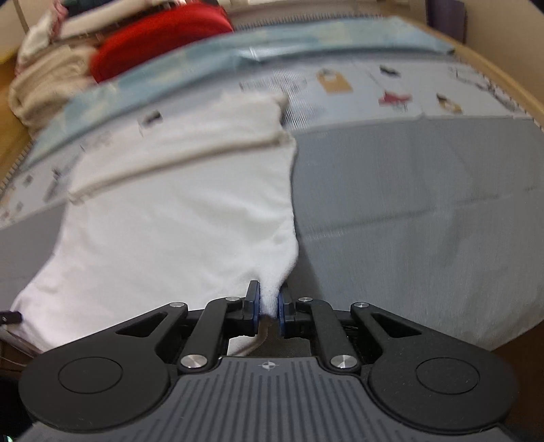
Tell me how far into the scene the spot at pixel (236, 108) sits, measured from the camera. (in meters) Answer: 0.486m.
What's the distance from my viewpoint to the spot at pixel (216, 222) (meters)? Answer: 0.316m.
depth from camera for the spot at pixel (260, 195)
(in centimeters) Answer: 32.9cm.
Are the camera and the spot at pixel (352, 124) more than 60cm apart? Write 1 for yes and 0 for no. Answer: 0
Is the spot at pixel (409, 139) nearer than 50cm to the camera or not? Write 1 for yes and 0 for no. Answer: 1
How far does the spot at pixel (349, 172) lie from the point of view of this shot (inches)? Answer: 12.9in.
